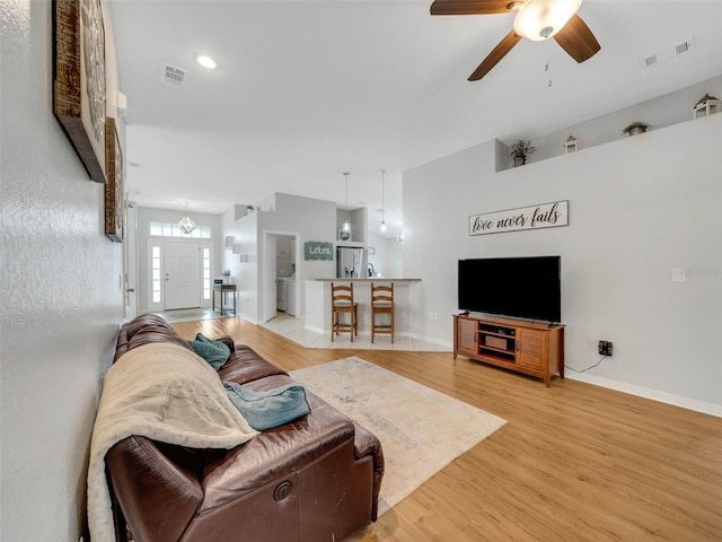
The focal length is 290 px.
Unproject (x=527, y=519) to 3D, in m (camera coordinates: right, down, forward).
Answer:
(0.83, 1.24, 1.43)

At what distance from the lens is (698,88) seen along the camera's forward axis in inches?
105

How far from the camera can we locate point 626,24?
80.7 inches

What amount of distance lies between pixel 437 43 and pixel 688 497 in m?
3.25

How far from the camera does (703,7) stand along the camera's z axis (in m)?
1.93

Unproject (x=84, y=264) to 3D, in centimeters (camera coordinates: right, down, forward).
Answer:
(-93, -2, 96)

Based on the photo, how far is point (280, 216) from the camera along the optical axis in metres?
6.37

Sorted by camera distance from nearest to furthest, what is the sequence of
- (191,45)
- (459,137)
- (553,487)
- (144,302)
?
(553,487)
(191,45)
(459,137)
(144,302)

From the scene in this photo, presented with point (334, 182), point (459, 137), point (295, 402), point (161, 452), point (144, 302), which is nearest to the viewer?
point (161, 452)

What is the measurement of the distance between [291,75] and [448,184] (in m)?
2.66

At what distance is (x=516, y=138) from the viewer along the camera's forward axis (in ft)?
12.5

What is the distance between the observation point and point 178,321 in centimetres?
642

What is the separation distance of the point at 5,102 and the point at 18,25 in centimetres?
16

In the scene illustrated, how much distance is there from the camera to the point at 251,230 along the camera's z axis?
6449 millimetres

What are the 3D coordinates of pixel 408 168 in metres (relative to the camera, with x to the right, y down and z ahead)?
(0.81, -1.73, 4.88)

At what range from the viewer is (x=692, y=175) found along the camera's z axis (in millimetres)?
2486

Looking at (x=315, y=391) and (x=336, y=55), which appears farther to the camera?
(x=315, y=391)

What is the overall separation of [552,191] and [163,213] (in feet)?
29.1

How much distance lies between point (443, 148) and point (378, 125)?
1169 millimetres

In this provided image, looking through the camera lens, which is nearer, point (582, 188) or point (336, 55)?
point (336, 55)

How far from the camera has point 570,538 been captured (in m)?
1.34

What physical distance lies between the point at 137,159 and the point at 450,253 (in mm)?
4986

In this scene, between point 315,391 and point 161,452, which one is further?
point 315,391
